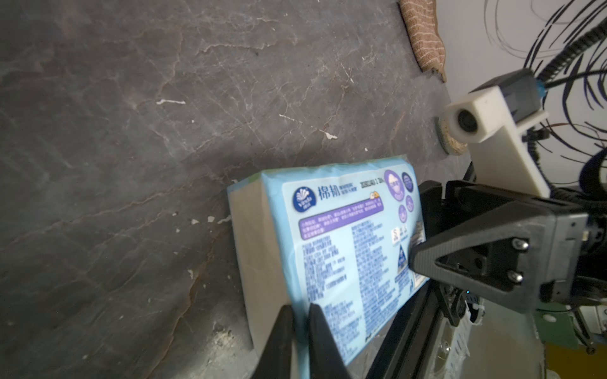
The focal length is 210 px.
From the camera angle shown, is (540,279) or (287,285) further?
(540,279)

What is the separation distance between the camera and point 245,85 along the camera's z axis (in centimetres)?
16.2

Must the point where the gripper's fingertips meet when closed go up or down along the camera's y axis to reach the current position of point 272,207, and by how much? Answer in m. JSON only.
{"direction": "up", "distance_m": 0.044}

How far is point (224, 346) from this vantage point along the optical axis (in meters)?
0.124

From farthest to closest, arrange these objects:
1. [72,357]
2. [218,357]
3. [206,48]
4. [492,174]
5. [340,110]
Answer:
[340,110], [492,174], [206,48], [218,357], [72,357]

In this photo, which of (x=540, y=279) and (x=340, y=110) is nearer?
(x=540, y=279)

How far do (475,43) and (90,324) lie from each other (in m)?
0.666

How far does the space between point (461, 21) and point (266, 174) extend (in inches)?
23.11

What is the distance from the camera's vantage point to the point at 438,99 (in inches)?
16.38

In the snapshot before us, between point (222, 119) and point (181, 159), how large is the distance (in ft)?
0.126

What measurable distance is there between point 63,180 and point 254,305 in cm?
10.7

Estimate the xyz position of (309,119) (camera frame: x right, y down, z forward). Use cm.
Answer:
(0.7, -6.3, 19.6)

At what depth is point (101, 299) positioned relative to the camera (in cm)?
9.7

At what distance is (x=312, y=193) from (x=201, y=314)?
0.090m

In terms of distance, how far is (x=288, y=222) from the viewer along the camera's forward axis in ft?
0.305

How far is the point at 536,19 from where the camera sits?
1.235 ft

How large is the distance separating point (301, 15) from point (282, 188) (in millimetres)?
202

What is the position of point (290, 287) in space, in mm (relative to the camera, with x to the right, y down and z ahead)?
(-5, 38, 90)

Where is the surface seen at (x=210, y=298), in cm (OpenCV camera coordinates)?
(-5.3, 5.8, 12.4)

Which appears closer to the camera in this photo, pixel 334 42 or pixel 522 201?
pixel 522 201

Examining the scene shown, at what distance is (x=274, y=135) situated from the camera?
0.170 meters

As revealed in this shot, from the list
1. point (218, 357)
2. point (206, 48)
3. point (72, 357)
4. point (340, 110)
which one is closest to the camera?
point (72, 357)

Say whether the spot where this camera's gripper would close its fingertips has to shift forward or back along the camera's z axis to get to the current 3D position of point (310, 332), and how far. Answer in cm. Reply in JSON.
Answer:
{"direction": "back", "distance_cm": 2.0}

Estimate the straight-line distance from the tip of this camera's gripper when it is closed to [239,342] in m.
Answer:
0.062

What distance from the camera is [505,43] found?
412mm

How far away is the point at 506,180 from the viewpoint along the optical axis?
0.168 meters

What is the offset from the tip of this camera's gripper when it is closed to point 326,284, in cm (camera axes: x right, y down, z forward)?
(1.2, -1.0, 0.4)
